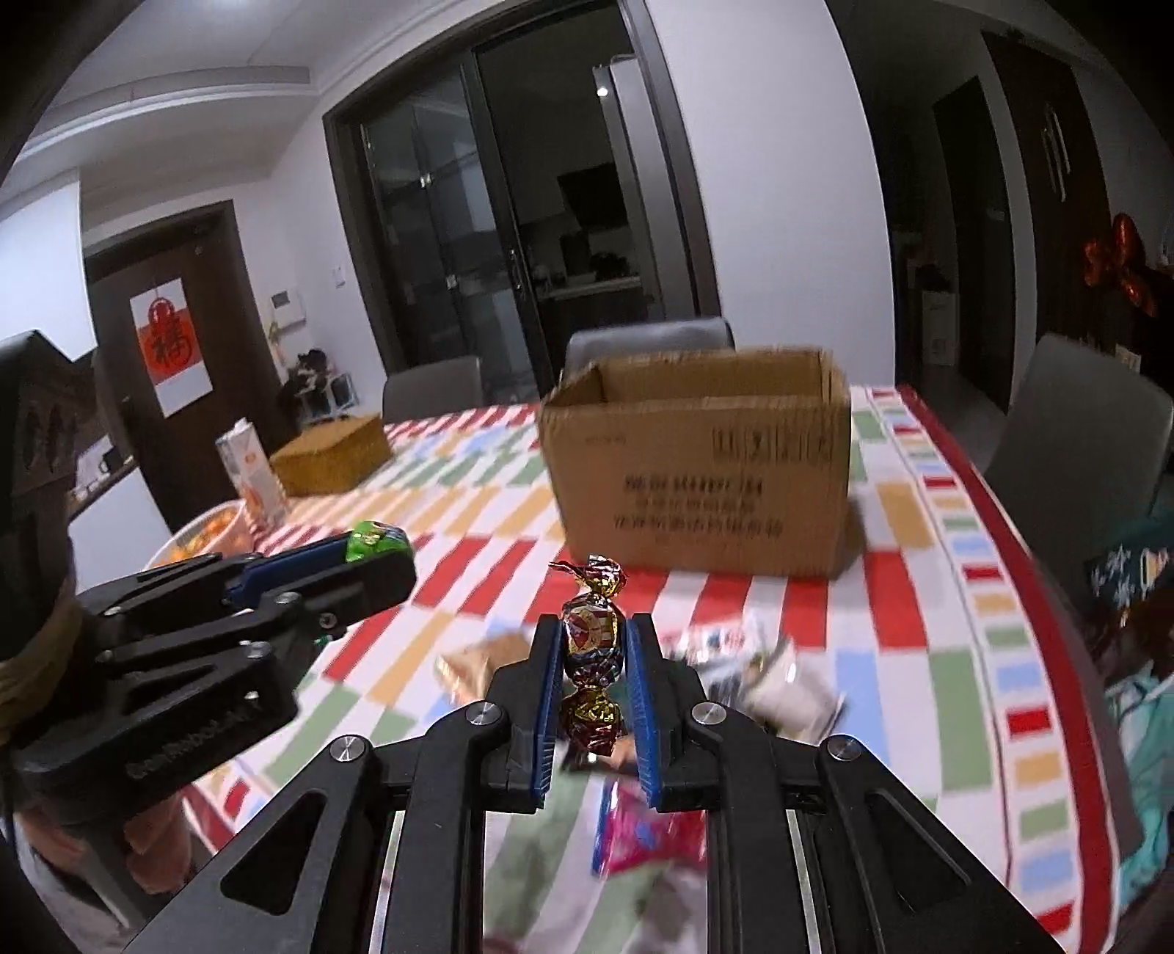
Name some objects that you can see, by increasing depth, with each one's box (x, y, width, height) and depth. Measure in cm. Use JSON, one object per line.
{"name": "white snack packet", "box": [741, 639, 104, 106], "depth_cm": 21.5}
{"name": "brown snack packet", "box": [435, 631, 95, 74], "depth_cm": 28.1}
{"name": "cardboard box", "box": [539, 350, 311, 226], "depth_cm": 29.7}
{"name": "woven yellow basket", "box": [270, 416, 122, 80], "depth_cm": 69.3}
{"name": "gray chair", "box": [564, 317, 170, 57], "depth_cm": 93.4}
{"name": "gray chair", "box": [382, 356, 103, 67], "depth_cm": 102.5}

